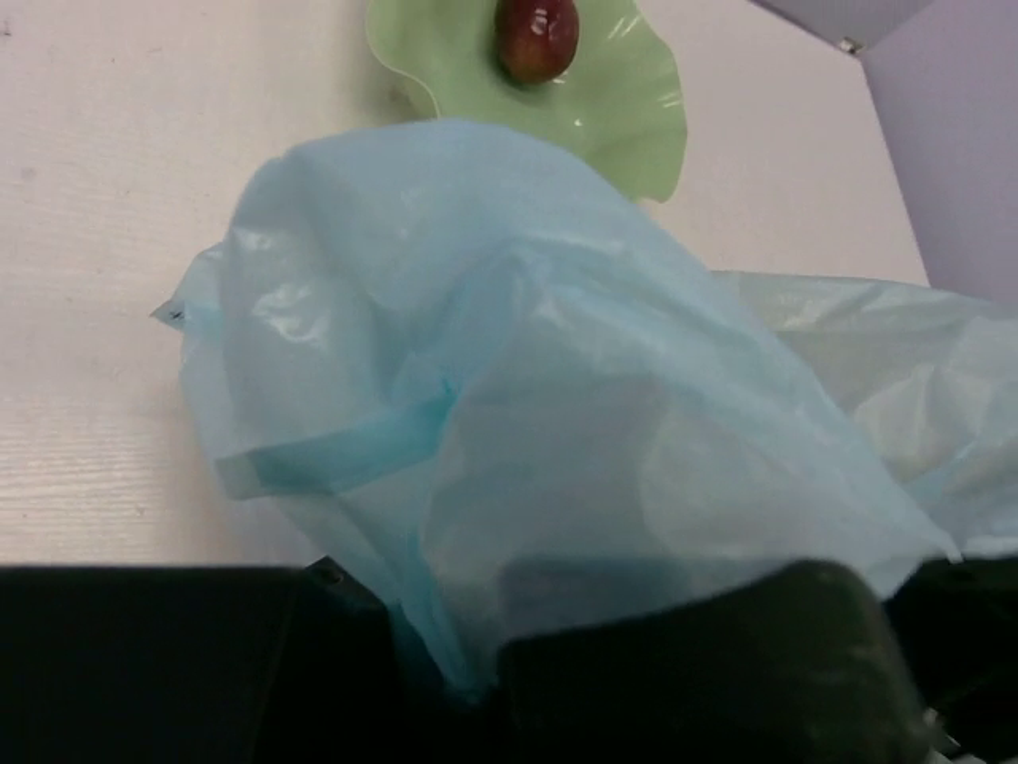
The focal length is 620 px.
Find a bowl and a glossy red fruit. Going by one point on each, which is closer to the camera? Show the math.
Bowl: pixel (613, 110), depth ~ 44.1 cm
Glossy red fruit: pixel (535, 31), depth ~ 38.5 cm
Comparison: 38.5 < 44.1
Closer: glossy red fruit
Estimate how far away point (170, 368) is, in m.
0.277
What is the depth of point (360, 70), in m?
0.380
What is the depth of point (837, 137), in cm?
69.6
